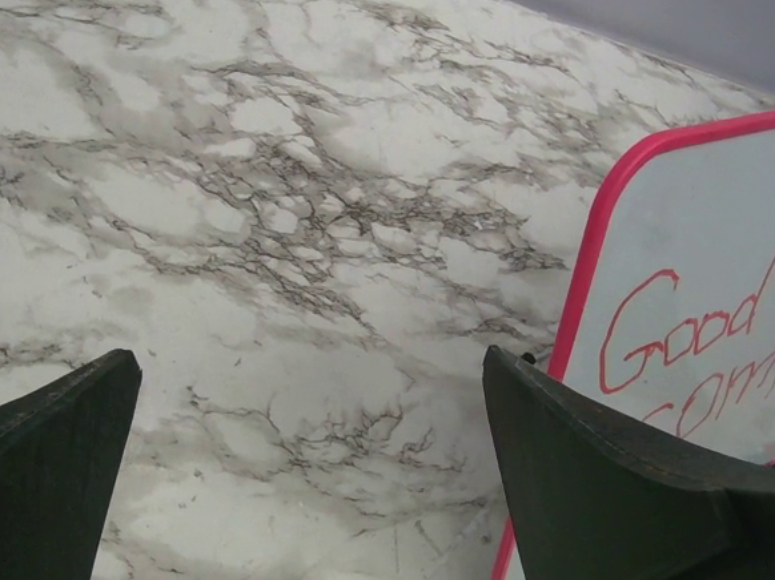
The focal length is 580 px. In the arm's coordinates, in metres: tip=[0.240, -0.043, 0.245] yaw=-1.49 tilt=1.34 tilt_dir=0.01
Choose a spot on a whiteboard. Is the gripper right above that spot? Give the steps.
Whiteboard: at (727, 229)
Spot straight below the gripper: (212, 483)
Offset right in the picture ≈ 0.180 m
Offset up in the picture ≈ 0.077 m
Picture right, in the arm's axes = (cos(yaw), sin(yaw)) = (cos(-1.49), sin(-1.49)) = (0.081, -0.997)
Picture up, in the arm's axes = (-sin(yaw), cos(yaw)) = (0.997, 0.081)
Move = offset right × picture right + offset up × picture up = 0.180 × (0.081, -0.997) + 0.077 × (0.997, 0.081) = (0.091, -0.173) m
Goal = tip + move = (0.240, -0.043) + (0.091, -0.173) = (0.331, -0.216) m
Length of the move = √(0.091² + (-0.173)²) = 0.195 m
Lined up (within 0.02 m)? 0.195 ≥ 0.02, so no
